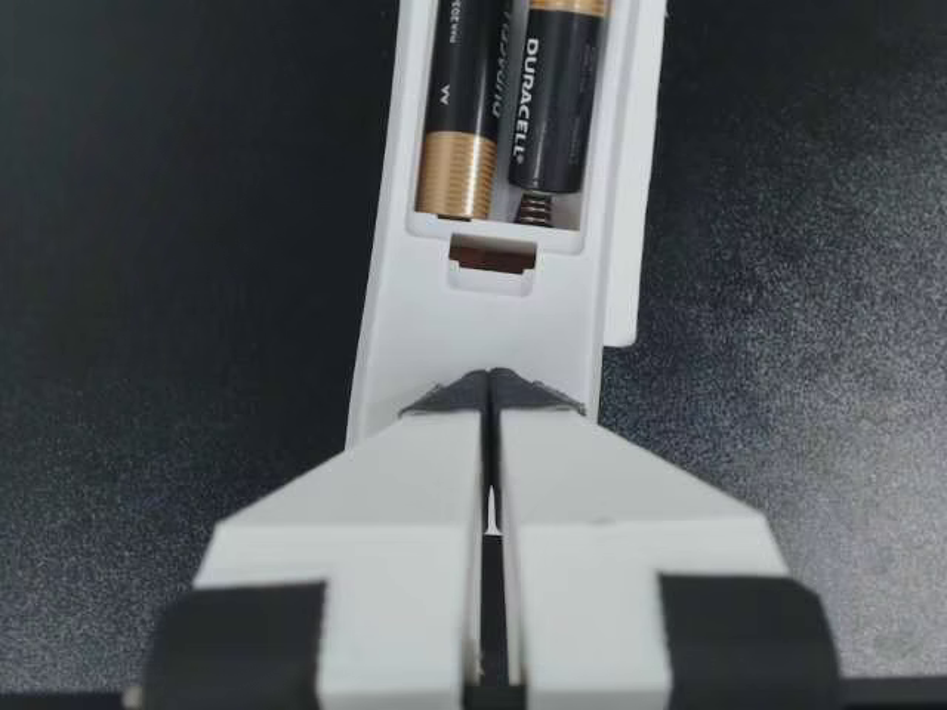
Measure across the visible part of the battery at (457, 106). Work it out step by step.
True size ≈ 1.4 cm
Endpoints: (428, 103), (500, 111)
Apparent size = √((500 - 428)² + (111 - 103)²) = 72 px
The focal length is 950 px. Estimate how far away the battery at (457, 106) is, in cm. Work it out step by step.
Distance = focal length · true size / apparent size = 950 · 1.4 / 72 = 18.5 cm
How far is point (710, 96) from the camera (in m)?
0.200
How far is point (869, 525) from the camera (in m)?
0.200
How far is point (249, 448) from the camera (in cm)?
19.7
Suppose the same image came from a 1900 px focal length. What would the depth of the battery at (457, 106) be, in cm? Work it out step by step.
Distance = focal length · true size / apparent size = 1900 · 1.4 / 72 = 36.9 cm
